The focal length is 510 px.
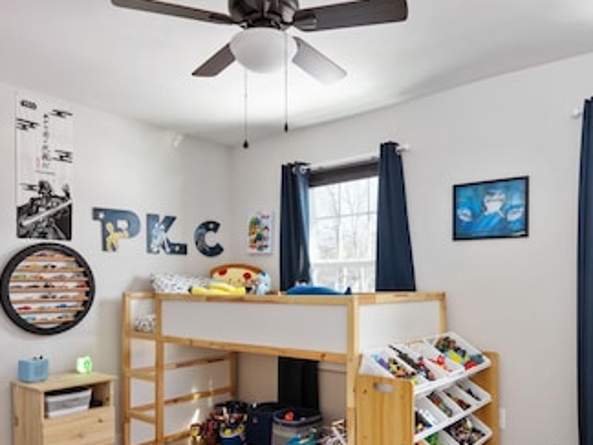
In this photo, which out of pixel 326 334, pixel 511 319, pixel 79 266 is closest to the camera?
pixel 326 334

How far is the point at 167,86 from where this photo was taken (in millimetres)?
3385

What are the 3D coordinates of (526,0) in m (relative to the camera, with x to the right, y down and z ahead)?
(1.05, -0.99, 2.42)

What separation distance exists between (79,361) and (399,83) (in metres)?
2.82

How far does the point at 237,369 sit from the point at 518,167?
2.78m

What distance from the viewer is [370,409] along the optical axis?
7.55 feet

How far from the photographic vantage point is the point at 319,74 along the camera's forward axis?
2.42m

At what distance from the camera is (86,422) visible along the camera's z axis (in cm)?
309

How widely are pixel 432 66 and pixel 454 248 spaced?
1.12m

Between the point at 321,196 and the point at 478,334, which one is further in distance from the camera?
the point at 321,196

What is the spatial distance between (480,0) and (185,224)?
9.30 feet

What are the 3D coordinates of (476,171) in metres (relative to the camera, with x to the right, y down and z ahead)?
(1.16, -0.31, 3.26)

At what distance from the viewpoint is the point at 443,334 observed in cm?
313

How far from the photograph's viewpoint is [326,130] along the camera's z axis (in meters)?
4.06

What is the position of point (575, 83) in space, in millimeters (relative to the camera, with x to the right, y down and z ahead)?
(1590, -773, 2946)

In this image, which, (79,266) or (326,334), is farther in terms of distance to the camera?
(79,266)

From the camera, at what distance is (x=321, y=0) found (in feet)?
7.99

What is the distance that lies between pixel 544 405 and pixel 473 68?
2.04 m

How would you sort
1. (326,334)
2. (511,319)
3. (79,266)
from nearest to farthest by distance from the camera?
(326,334) → (511,319) → (79,266)

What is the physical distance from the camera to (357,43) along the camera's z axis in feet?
9.16

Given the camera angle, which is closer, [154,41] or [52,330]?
[154,41]

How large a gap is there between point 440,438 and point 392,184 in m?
1.71

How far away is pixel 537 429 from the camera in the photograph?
9.29 ft
